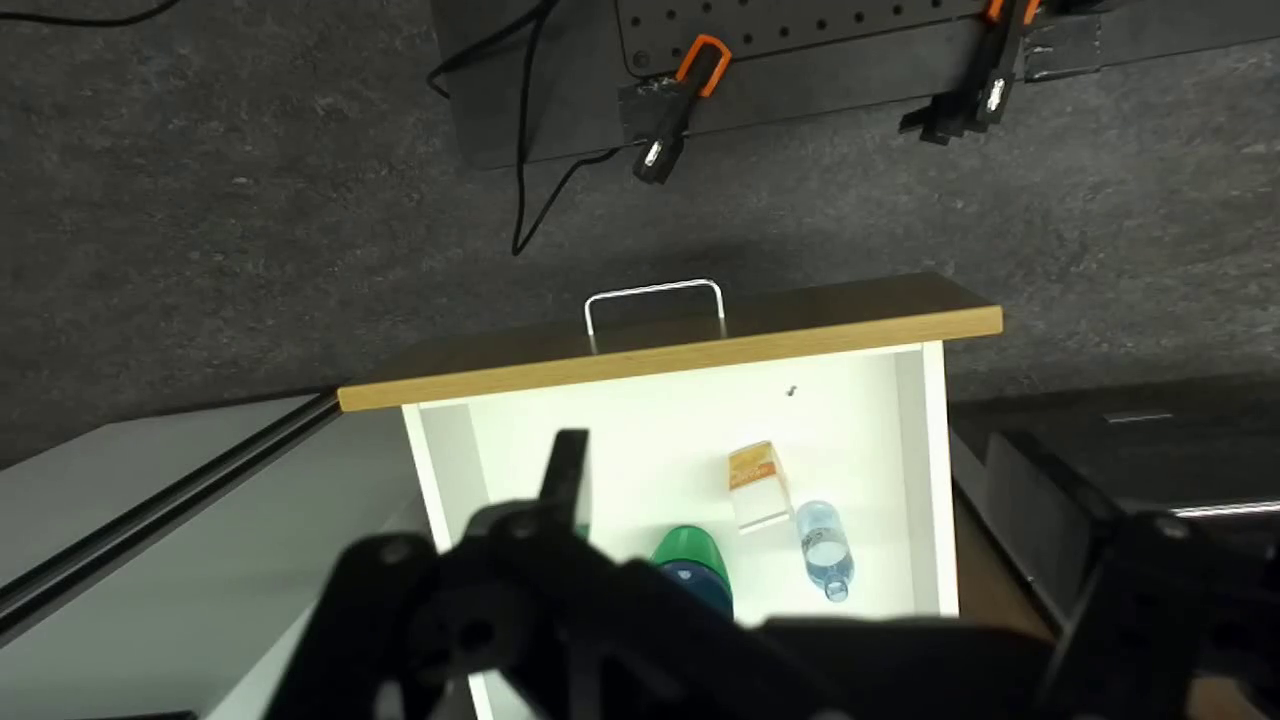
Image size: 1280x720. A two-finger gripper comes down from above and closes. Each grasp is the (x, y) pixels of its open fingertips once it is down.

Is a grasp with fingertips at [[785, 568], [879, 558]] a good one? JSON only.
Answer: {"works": true}

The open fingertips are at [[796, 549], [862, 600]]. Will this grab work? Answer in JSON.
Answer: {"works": true}

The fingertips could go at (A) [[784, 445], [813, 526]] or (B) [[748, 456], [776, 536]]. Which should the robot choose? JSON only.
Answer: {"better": "B", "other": "slips"}

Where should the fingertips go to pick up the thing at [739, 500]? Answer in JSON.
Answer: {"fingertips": [[710, 505], [810, 482]]}

